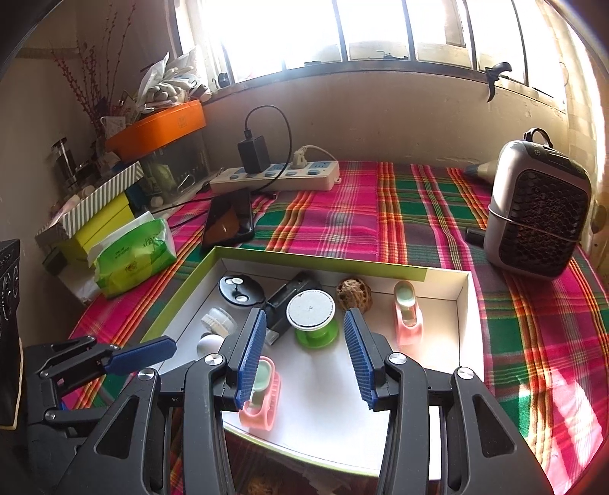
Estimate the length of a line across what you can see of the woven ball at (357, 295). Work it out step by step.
Physical span ~ 2.7 cm
Endpoints: (336, 295), (371, 295)
Apparent span = 371 - 336 = 35 px
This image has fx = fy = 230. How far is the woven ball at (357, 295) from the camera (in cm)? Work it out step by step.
Depth = focal length * physical span / apparent span = 230 * 2.7 / 35 = 17.7 cm
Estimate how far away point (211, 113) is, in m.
0.489
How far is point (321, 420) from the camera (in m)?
0.126
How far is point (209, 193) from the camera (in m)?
0.463
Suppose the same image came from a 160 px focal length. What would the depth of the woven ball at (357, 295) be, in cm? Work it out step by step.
Depth = focal length * physical span / apparent span = 160 * 2.7 / 35 = 12.3 cm
